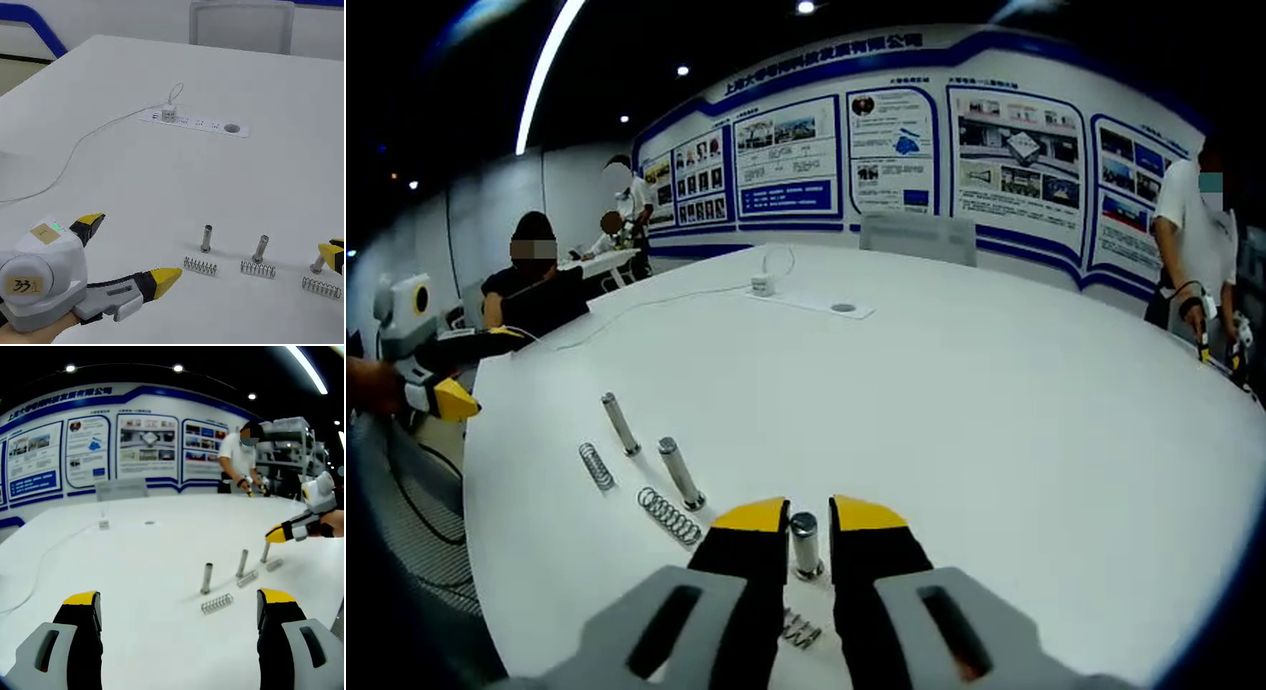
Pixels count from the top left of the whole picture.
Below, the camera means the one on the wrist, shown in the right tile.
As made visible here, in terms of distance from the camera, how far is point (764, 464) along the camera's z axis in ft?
0.698

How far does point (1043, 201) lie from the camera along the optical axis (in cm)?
129.9

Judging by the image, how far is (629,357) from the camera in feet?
1.204

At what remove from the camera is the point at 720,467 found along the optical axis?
208 mm

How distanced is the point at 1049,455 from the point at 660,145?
4.592 metres

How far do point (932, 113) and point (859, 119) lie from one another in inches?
21.50

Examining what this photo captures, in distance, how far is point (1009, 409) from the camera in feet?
0.813

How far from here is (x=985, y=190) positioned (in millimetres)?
1505

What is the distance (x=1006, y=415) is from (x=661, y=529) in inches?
11.82

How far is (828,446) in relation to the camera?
0.227 m

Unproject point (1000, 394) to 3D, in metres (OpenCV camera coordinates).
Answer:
(0.196, 0.040, 0.269)

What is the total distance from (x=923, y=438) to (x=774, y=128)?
2.823 m

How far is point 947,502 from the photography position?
0.562 feet

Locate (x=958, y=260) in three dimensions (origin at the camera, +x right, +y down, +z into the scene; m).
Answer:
(0.515, -0.335, 0.941)

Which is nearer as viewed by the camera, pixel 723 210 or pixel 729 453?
pixel 729 453

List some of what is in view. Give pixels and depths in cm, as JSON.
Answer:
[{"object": "end pin", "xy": [804, 543], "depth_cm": 11.0}]

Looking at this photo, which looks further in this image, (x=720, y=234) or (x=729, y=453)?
(x=720, y=234)
